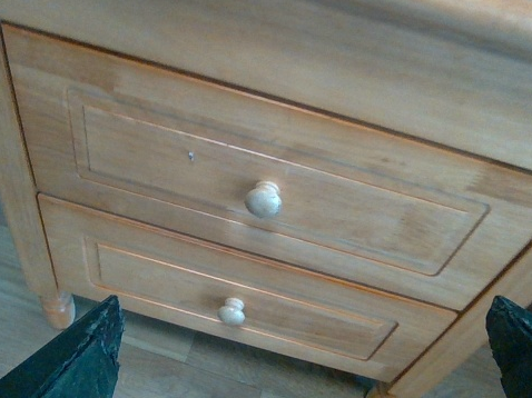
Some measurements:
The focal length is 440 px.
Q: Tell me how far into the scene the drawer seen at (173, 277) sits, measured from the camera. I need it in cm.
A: 41.6
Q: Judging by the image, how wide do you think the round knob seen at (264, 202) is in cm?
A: 2.4
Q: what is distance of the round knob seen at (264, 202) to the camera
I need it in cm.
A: 30.3
